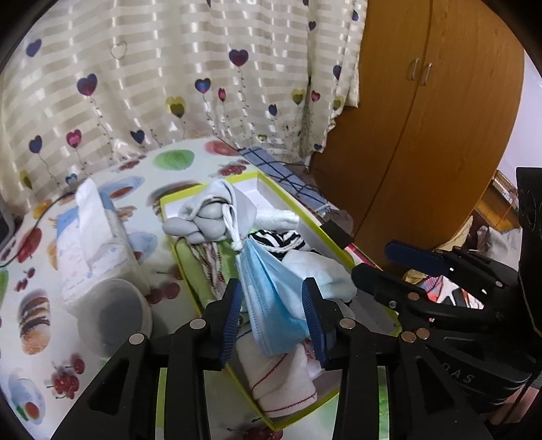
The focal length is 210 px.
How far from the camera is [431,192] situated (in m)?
0.63

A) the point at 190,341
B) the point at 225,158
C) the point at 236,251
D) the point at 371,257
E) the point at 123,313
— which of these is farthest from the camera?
the point at 371,257

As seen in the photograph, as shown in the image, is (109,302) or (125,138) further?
(125,138)

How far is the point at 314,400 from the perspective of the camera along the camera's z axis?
108 millimetres

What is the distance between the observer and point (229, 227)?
0.16 metres

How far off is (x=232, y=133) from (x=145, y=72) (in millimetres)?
382

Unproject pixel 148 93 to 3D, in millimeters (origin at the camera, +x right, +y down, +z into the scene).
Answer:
(-327, -365, 401)

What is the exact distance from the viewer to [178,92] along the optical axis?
452mm

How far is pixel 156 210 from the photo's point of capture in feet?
0.91

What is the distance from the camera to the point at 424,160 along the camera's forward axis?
59.9 centimetres

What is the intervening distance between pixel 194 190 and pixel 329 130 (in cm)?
79.4

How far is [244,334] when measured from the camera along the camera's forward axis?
14.1 cm

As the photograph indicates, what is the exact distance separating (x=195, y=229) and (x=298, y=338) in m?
0.11

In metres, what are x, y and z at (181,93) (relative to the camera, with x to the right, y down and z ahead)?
(-0.251, -0.384, 0.455)

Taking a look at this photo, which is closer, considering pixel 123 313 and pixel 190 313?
pixel 123 313

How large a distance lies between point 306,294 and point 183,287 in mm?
148

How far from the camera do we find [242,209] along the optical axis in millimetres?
187

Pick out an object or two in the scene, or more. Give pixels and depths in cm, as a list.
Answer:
- blue face mask [271, 298]: 13.2 cm
